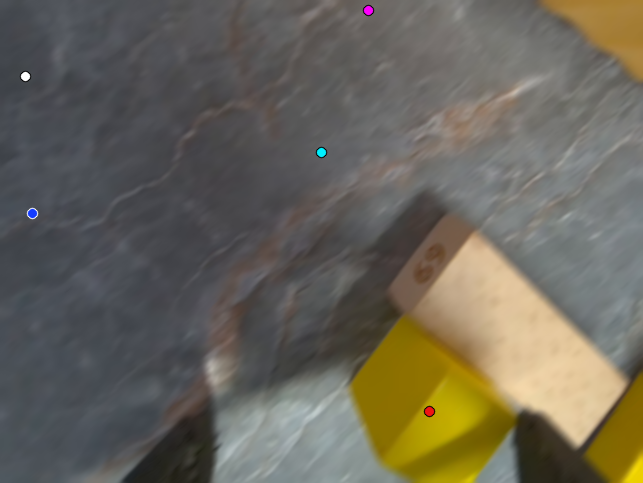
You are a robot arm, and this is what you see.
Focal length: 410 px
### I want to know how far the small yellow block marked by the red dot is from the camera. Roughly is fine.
around 3in

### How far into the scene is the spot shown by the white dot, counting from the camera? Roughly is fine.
around 3in

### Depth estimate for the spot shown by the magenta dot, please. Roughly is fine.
around 3in

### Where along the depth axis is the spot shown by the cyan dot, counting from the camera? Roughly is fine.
around 4in

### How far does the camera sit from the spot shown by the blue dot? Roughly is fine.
around 3in

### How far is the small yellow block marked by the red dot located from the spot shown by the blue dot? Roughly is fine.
around 3in

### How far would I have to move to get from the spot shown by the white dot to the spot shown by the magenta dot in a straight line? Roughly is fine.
around 3in

